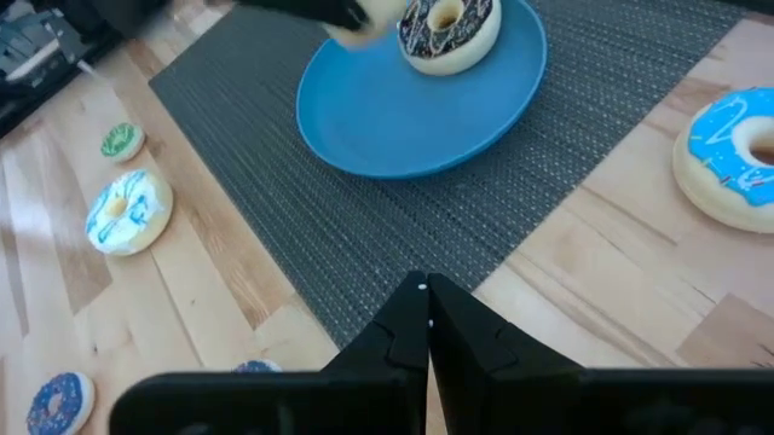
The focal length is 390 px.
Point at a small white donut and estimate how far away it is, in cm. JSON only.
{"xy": [130, 213], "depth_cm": 34.7}
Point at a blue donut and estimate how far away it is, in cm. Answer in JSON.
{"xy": [745, 175], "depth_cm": 20.3}
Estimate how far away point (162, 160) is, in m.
0.418
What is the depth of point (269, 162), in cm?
36.0
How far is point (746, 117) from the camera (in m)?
0.215
